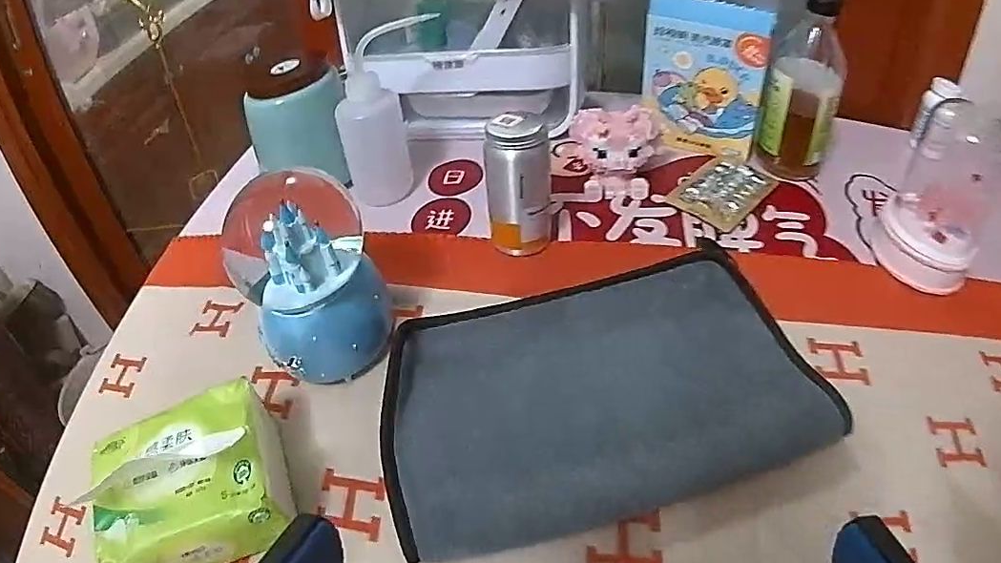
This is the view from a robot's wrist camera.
Input: In a NumPy image array indexed as img[row, col] with row 0 at the top, is the row index of the green tissue pack smaller than that of the bottle @ <804, 84>?
Output: no
Input: If pixel rows were numbered from the bottom of the photo upward, which of the blue snow globe or the green tissue pack would sit on a higher-numbered row?
Output: the blue snow globe
Input: If a robot cleared objects in order of distance from the camera, nearest first, would the green tissue pack be cleared before the bottle @ <804, 84>?
Output: yes
Input: If the arm on the image's right takes whichever of the two is further right, which does it take, the bottle @ <804, 84> or the blue snow globe?
Output: the bottle
Input: If this photo is mirrored horizontally, which side of the bottle @ <804, 84> will the green tissue pack be on, left or right?
Output: right
Input: If detections are sorted by top-left-origin y in descending order, which comes first, the bottle @ <804, 84> or the blue snow globe?
Output: the blue snow globe
